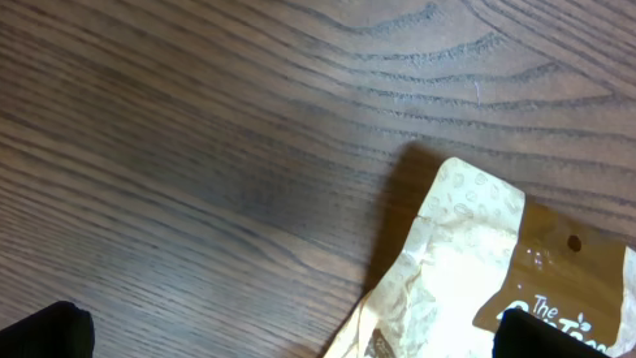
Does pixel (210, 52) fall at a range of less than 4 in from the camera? No.
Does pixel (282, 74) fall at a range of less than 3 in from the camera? No.
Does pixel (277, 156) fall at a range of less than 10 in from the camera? Yes.
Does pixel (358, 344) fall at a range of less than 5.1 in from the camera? No.
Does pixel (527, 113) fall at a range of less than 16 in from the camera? Yes.
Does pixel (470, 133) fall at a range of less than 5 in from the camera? No.
